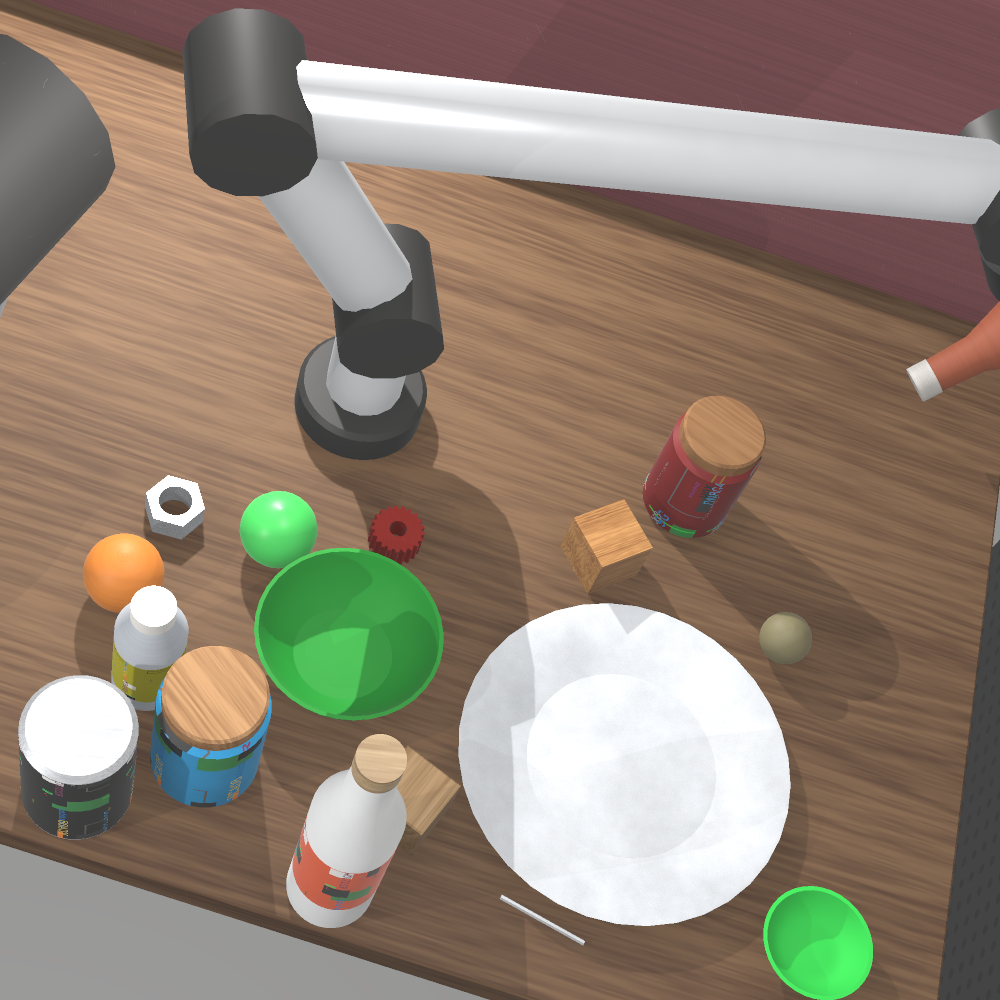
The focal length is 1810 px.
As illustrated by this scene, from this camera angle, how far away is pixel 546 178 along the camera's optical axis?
1.160 meters

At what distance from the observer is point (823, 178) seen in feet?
3.918

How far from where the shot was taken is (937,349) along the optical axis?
5.208ft

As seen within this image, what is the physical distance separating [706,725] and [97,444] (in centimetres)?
50.3

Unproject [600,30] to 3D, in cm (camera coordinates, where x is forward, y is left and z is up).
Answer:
(143.9, -8.0, 37.3)

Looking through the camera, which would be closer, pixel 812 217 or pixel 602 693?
pixel 602 693

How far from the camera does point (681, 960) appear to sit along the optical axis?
126.1 cm

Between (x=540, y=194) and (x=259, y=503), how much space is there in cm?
43.3

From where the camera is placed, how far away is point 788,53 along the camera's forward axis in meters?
1.412

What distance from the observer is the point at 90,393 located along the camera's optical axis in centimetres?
138.8

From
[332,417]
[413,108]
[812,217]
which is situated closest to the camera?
[413,108]

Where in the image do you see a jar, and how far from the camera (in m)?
(704, 466), 1.349 m

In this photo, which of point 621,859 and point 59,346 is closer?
point 621,859

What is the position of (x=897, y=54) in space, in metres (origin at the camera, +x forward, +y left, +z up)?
(1.386, -0.304, 0.340)

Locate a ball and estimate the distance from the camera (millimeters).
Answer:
[121,570], 1260 millimeters

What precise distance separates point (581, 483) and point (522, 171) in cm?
35.4

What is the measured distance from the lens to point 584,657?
1.354 m

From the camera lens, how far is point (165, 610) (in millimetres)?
1184

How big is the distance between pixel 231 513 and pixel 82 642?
15.2 cm
